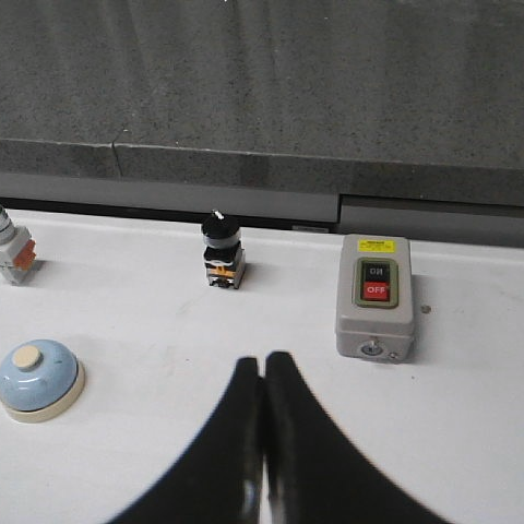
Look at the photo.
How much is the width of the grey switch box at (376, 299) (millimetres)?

57

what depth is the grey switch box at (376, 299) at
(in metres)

0.419

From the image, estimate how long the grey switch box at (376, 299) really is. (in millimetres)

107

